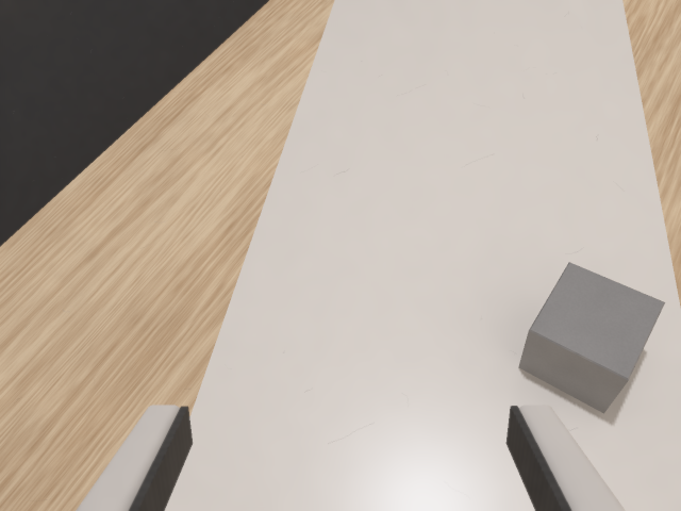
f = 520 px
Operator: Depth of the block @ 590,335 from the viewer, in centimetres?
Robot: 19.6
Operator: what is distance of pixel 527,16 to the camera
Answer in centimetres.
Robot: 37.7
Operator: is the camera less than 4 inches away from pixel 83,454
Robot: no
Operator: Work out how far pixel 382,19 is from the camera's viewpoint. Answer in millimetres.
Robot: 406
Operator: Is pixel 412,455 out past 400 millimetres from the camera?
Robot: no
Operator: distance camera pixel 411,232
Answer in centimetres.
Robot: 28.4
